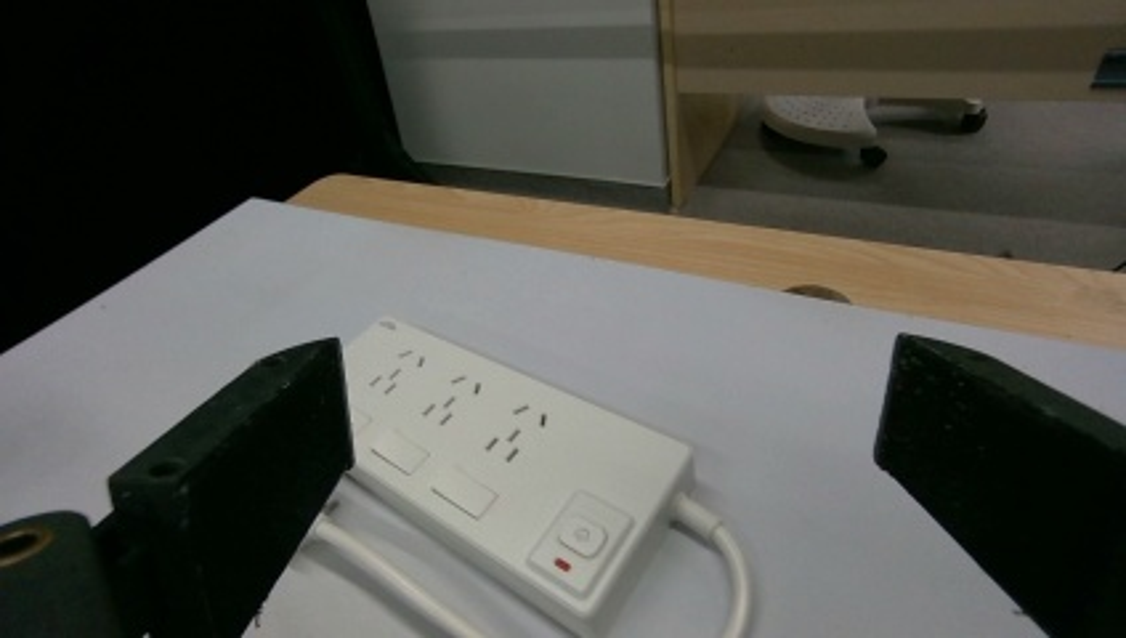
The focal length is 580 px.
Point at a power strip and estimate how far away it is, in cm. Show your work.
Position in the image: (537, 482)
Edges: (446, 544), (538, 382)
Apparent size = sqrt((538 - 446)^2 + (544 - 382)^2) = 186 px
Physical size ≈ 8.7 cm
Depth = focal length * physical size / apparent size = 580 * 8.7 / 186 = 27.1 cm
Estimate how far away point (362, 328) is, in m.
0.400
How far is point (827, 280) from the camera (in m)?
0.386
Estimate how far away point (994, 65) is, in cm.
108.0
